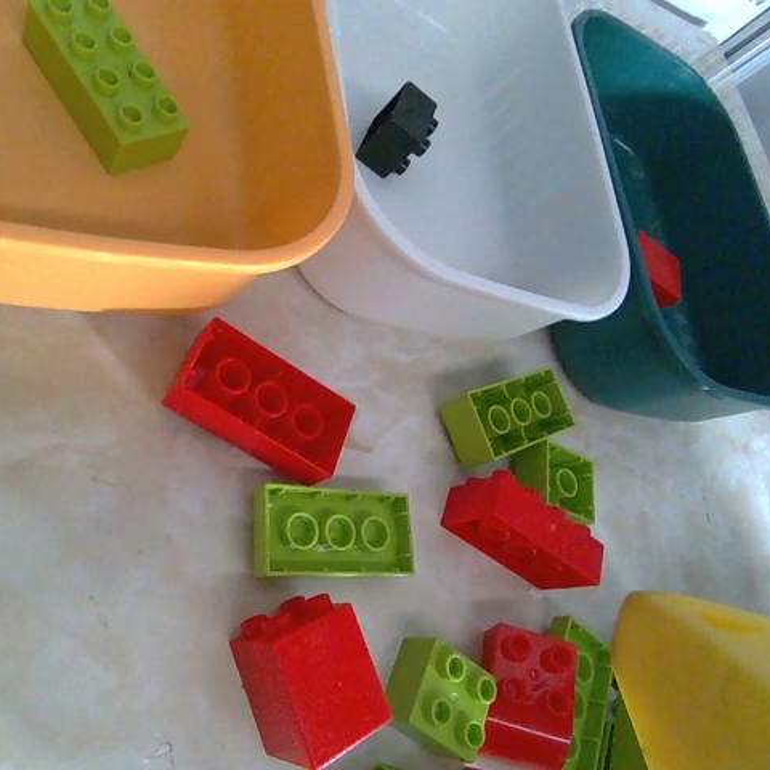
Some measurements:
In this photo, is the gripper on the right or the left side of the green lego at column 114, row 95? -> right
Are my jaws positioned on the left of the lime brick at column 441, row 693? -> yes
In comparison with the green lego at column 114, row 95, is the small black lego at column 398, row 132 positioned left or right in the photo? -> right
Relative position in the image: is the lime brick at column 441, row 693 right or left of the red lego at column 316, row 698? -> right
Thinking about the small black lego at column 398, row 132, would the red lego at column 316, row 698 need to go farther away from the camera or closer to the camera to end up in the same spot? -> farther
